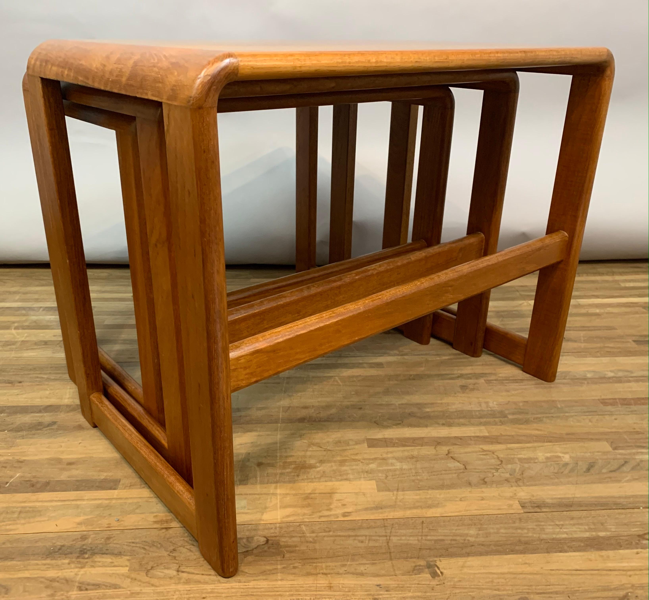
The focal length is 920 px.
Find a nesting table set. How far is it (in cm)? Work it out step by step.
Position in the image: (309, 299)
Endpoints: (59, 308), (600, 126)
Size in pixels = √((600 − 59)² + (308 − 126)²) = 571 px
Physical size ≈ 64.7 cm
Depth = focal length × physical size / size in pixels = 920 × 64.7 / 571 = 104.2 cm
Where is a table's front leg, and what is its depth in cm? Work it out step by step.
Position in the image: (202, 325)
Endpoints: (186, 108), (225, 575)
Size in pixels = √((225 − 186)² + (575 − 108)²) = 469 px
Physical size ≈ 43.4 cm
Depth = focal length × physical size / size in pixels = 920 × 43.4 / 469 = 85.1 cm
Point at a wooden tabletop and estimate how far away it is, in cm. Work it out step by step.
Position in the image: (268, 62)
Endpoints: (27, 67), (609, 53)
Size in pixels = √((609 − 27)² + (67 − 53)²) = 582 px
Physical size ≈ 54.1 cm
Depth = focal length × physical size / size in pixels = 920 × 54.1 / 582 = 85.5 cm
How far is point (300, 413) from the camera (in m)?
1.273
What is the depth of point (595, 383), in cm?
138.3
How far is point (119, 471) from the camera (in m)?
1.133
